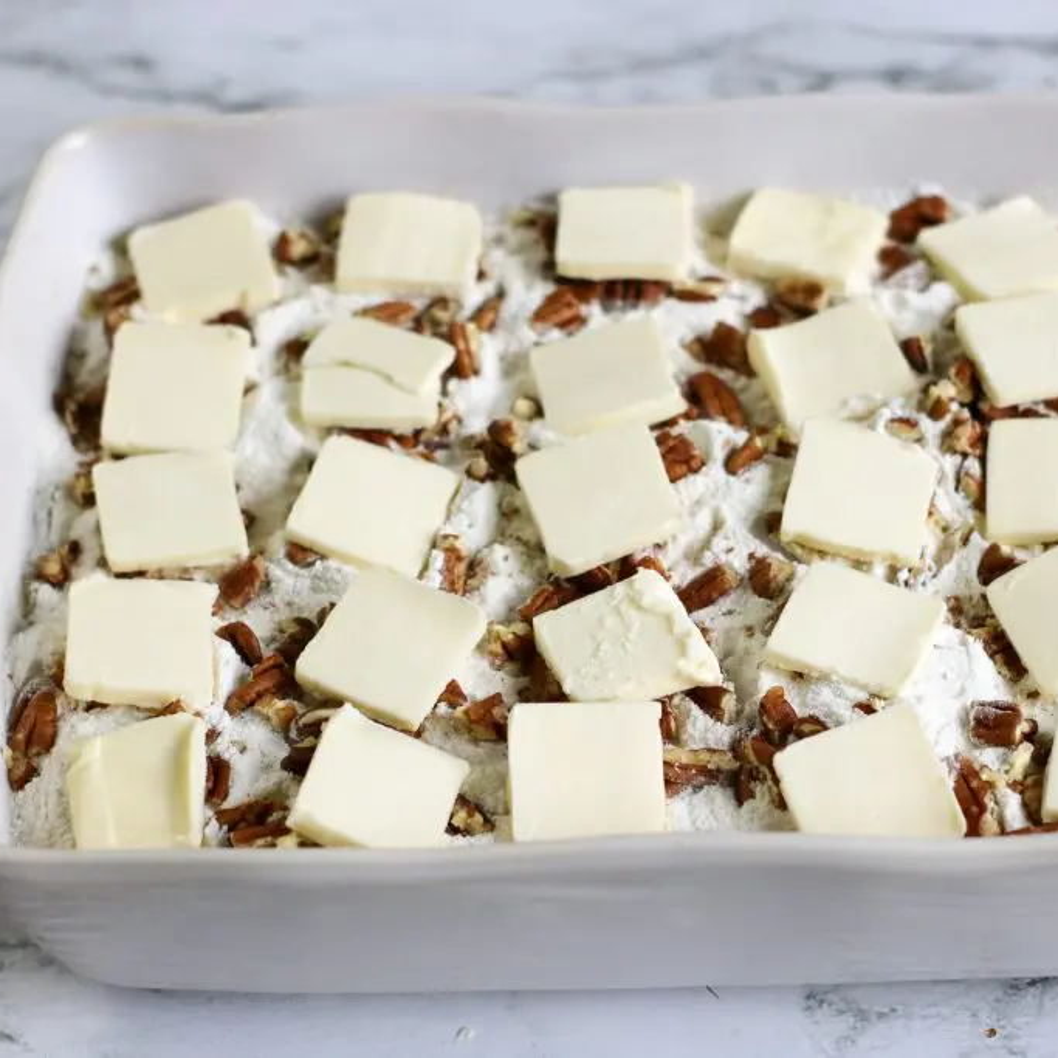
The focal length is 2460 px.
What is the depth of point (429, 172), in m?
0.616
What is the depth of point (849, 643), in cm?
52.7
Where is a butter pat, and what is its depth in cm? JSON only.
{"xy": [391, 648], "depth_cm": 53.0}
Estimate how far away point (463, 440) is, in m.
0.577
